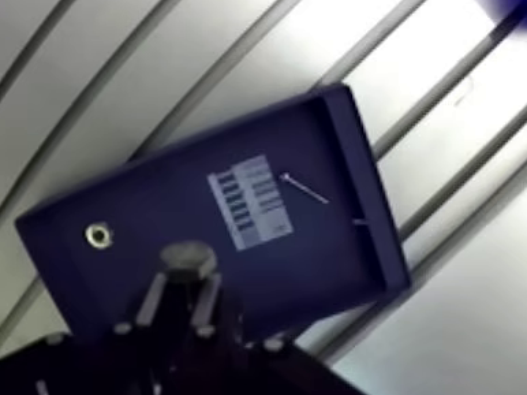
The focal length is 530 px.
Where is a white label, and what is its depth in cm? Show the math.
Position in the image: (243, 185)
Edges: (235, 164), (266, 242)
Size in the image = √((266 - 235)² + (242 - 164)²) = 84 px
Physical size ≈ 5.0 cm
Distance = focal length × physical size / size in the image = 530 × 5.0 / 84 = 31.5 cm
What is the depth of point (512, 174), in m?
0.313
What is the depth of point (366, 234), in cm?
31.2
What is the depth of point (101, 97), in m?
0.289
